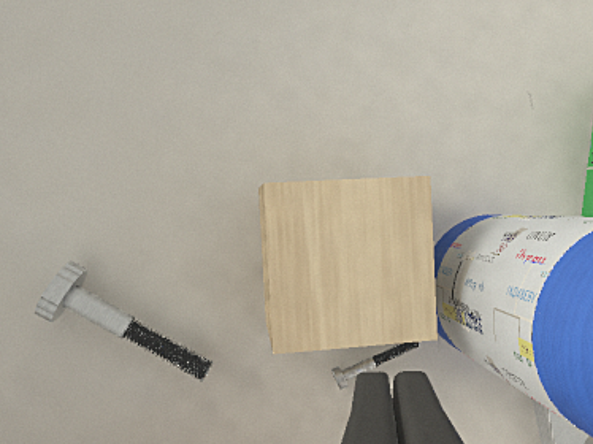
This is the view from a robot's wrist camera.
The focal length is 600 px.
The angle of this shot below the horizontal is 84 deg.
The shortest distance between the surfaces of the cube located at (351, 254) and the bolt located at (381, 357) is 10 millimetres.
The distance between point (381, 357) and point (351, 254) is 59 millimetres.
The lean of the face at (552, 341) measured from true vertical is 0 deg.
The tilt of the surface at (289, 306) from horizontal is 0 deg.
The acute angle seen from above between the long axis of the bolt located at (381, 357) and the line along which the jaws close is 22 deg.
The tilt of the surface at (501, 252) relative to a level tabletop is 90 deg.
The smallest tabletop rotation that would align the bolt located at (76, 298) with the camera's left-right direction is 31 deg.
